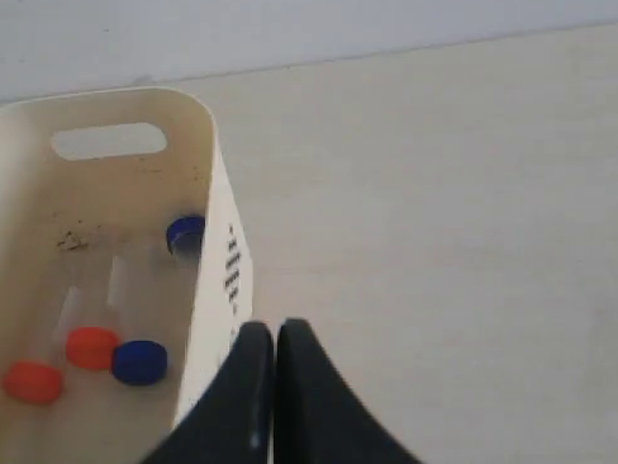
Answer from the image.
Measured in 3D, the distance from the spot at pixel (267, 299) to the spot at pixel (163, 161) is 12.0 cm.
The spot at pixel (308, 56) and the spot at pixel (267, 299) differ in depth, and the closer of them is the spot at pixel (267, 299).
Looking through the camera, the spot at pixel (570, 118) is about 50.7 cm away.
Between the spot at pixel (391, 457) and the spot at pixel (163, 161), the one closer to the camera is the spot at pixel (391, 457).
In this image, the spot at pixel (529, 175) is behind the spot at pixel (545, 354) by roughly 9.1 cm.
